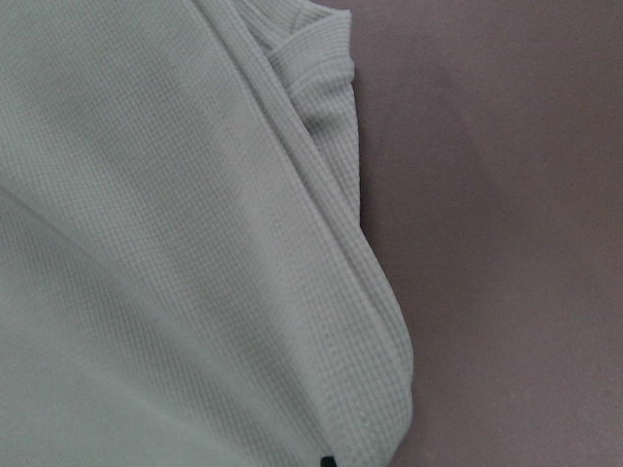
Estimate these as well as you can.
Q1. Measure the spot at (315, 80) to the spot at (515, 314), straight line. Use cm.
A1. ~12 centimetres

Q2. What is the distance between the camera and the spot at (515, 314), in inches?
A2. ~7 inches

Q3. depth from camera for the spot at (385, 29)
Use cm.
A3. ~19 centimetres

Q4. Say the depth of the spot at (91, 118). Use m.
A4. ~0.20 metres

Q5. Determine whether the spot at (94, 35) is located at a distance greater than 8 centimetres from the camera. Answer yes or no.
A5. yes

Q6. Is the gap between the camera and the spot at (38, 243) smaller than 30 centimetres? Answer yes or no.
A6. yes

